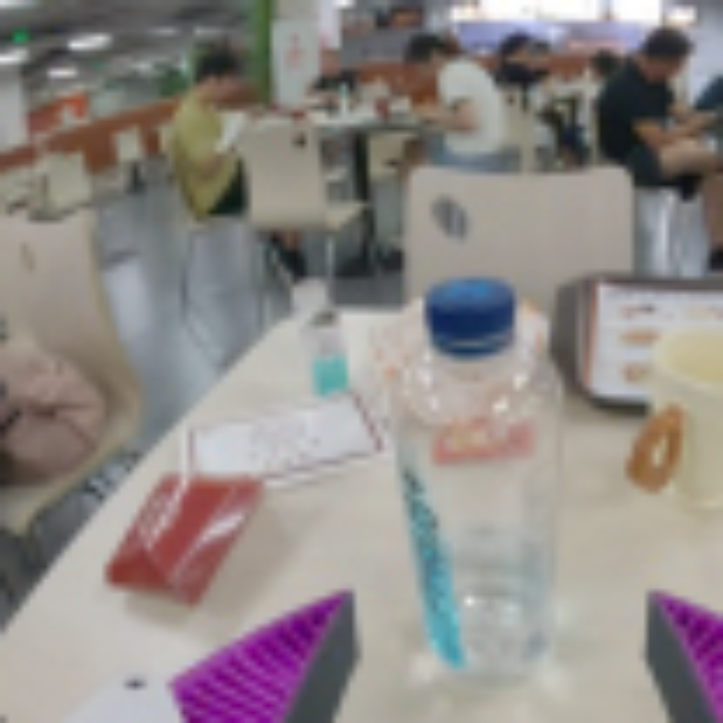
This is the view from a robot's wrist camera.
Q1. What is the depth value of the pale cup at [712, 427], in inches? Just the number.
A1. 12.7

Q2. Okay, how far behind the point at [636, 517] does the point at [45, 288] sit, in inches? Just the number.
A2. 31.8

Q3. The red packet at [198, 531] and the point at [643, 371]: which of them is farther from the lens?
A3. point at [643, 371]

